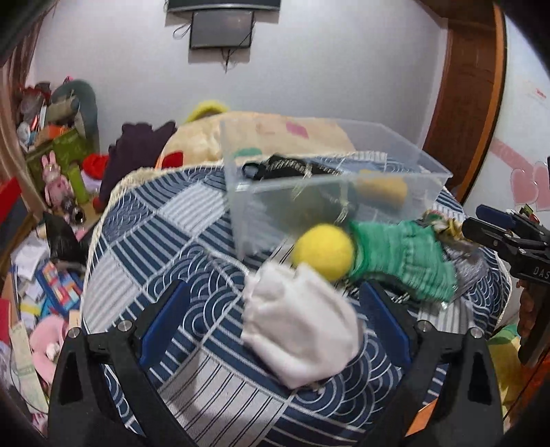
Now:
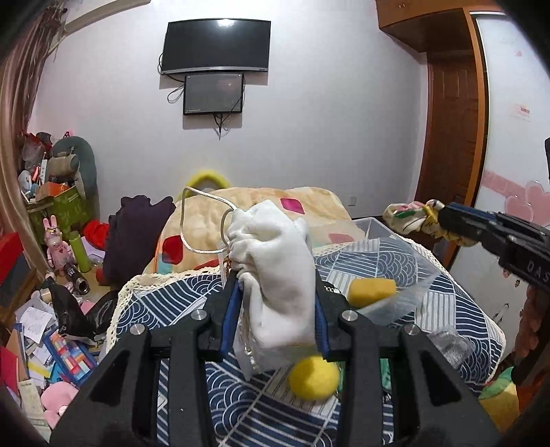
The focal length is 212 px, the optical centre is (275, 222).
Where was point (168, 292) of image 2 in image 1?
[162, 181]
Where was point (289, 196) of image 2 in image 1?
[295, 122]
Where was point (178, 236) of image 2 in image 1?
[178, 152]
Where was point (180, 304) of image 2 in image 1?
[174, 189]
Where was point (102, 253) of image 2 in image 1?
[100, 181]
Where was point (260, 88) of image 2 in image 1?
[270, 26]
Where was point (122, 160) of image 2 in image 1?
[124, 97]
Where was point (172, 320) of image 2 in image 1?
[163, 203]
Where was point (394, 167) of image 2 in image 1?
[403, 119]
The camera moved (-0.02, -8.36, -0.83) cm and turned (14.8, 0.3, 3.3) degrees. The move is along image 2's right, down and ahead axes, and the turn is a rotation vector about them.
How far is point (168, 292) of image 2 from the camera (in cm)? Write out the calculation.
Match in image 1: (162, 181)
Lens distortion: too large to triangulate
Depth by eye: about 27.8 cm
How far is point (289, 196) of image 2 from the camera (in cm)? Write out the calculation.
Match in image 1: (295, 122)
Lens distortion: too large to triangulate
Depth by eye: about 85.7 cm
